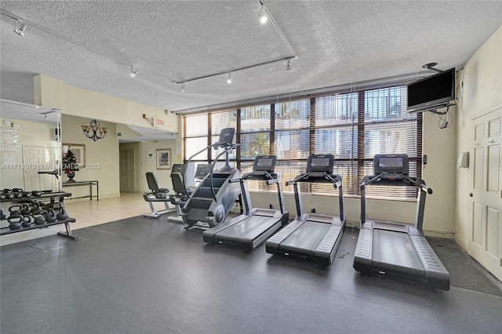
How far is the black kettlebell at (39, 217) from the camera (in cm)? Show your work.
Edge pixels: (38, 210), (38, 224)
True span ~ 25.6 cm
Apparent span = 224 - 210 = 14 px
Focal length ~ 230 px
Distance from the camera = focal length * true span / apparent span = 230 * 25.6 / 14 = 420.6 cm
